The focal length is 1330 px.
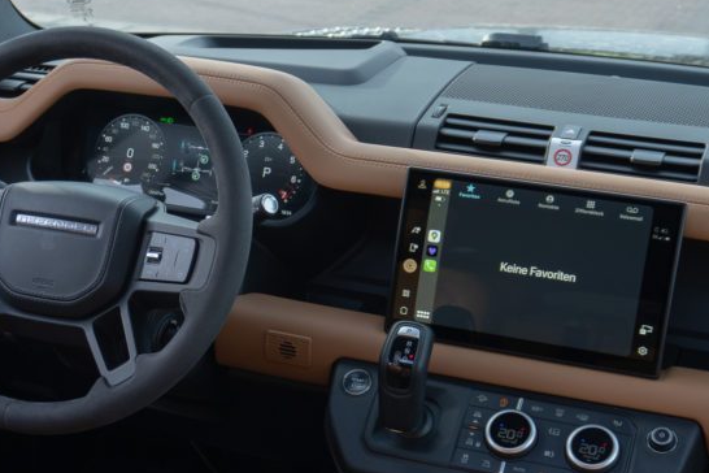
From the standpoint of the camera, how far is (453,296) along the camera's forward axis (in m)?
2.18

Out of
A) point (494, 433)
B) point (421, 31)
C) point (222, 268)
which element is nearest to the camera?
point (222, 268)

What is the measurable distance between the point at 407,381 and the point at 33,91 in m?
0.92

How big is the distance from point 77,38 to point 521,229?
746 mm

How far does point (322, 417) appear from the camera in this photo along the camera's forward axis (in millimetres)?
2422

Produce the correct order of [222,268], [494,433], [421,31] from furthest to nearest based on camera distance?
[421,31]
[494,433]
[222,268]

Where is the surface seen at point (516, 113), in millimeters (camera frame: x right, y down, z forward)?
(274, -208, 2320)

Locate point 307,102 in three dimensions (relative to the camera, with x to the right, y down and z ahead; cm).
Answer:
(-8, -23, 229)

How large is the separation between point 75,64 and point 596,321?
1.03m

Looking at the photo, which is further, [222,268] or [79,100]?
[79,100]

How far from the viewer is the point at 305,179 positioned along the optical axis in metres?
2.34

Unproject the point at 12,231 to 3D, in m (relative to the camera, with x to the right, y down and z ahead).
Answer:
(-0.50, -0.01, 1.92)

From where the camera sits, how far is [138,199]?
75.5 inches

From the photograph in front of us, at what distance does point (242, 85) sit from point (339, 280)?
396mm

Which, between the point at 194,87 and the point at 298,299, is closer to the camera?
the point at 194,87

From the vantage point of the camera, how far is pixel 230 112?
2367 millimetres

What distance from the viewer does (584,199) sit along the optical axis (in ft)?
6.83

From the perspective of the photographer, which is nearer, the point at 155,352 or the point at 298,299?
the point at 155,352

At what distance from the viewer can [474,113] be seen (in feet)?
7.63

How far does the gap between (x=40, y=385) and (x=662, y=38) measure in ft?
4.53

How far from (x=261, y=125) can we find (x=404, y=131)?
25cm

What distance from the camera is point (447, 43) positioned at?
2699 mm

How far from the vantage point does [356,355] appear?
2.27 metres
